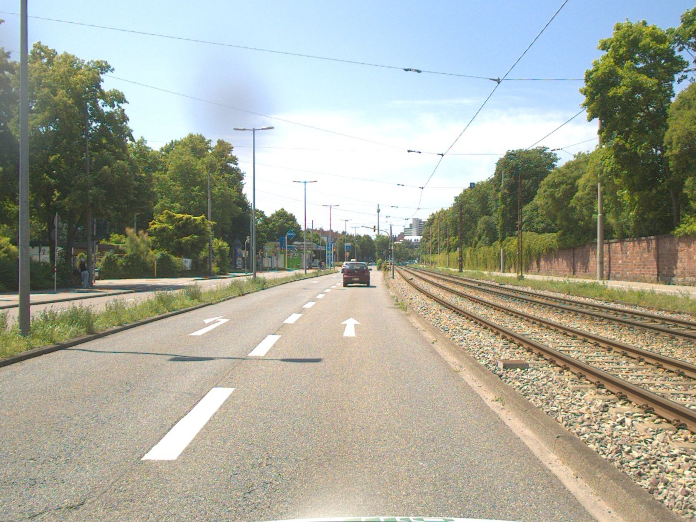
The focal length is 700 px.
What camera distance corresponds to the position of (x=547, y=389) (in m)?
7.75

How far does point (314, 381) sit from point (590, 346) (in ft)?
19.0

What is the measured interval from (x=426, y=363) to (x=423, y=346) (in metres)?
2.13

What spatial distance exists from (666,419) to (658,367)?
3.88 metres

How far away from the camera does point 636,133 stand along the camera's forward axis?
33.8 m

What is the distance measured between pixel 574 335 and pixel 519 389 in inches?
261

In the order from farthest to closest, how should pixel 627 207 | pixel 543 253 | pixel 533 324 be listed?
pixel 543 253, pixel 627 207, pixel 533 324

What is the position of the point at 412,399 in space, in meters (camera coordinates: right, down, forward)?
(0.70, 1.44, 7.63)

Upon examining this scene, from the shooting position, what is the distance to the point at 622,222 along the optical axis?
3911 cm

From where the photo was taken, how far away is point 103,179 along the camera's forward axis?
43.1 meters

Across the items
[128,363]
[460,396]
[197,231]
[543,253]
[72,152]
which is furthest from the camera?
[197,231]

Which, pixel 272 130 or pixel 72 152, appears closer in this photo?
pixel 272 130

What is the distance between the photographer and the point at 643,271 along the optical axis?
3750cm

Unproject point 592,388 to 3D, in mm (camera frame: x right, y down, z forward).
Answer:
(2684, 1331, 7675)

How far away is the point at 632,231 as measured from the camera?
38389mm

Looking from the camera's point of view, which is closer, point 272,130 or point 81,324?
point 81,324

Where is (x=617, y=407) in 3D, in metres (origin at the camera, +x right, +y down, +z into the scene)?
(2.54, 1.32, 6.59)

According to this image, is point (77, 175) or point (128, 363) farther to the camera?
point (77, 175)

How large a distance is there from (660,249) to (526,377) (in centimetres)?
3021

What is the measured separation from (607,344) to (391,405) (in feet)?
20.5

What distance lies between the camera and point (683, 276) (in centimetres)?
3264

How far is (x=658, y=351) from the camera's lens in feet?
37.7

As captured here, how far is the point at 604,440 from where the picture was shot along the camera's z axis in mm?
5471
